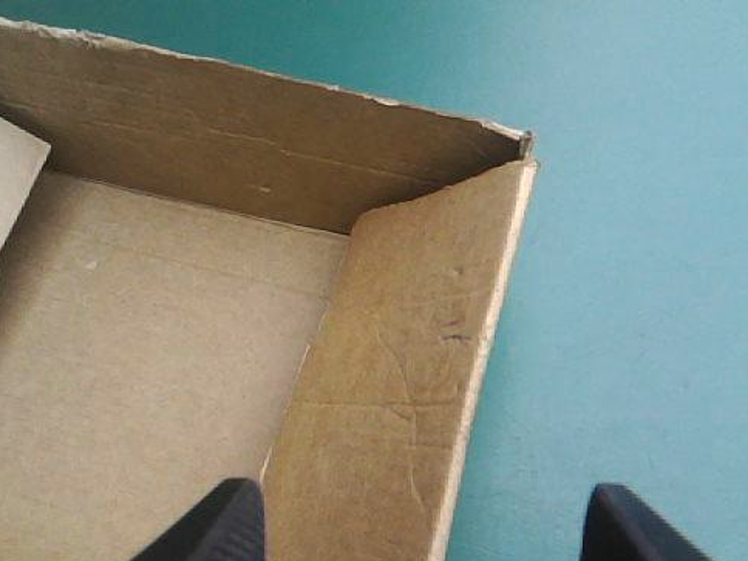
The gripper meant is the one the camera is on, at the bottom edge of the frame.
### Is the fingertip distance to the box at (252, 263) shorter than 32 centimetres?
Yes.

